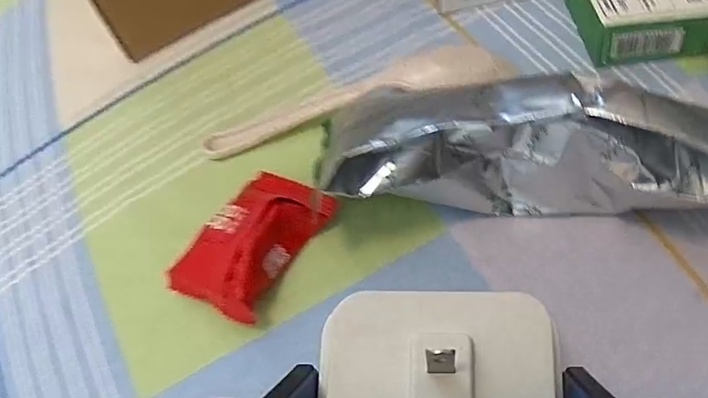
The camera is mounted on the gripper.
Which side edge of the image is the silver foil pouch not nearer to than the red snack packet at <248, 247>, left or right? Left.
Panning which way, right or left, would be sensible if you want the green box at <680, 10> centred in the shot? Right.
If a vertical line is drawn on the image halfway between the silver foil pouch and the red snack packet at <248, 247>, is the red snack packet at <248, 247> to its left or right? Left.
